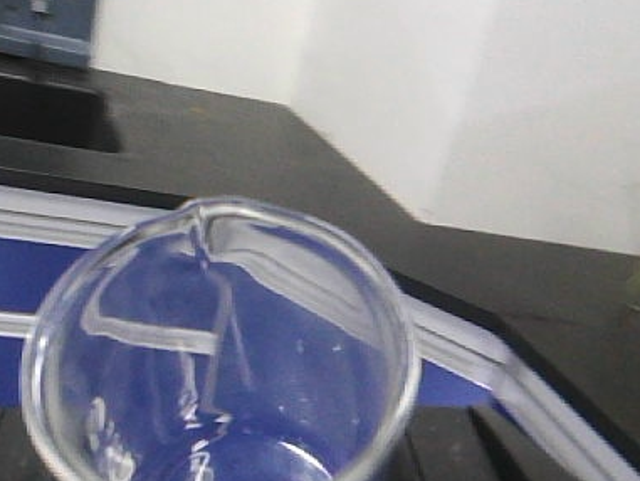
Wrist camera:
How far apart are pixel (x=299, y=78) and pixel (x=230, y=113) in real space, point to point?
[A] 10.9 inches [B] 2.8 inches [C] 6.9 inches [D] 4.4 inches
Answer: A
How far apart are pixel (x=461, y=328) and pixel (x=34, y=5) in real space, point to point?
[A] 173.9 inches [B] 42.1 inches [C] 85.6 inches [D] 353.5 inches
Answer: B
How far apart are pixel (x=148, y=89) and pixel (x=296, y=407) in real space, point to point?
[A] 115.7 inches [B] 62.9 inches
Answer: B
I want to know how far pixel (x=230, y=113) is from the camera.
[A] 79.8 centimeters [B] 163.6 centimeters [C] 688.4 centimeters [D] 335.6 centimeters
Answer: B
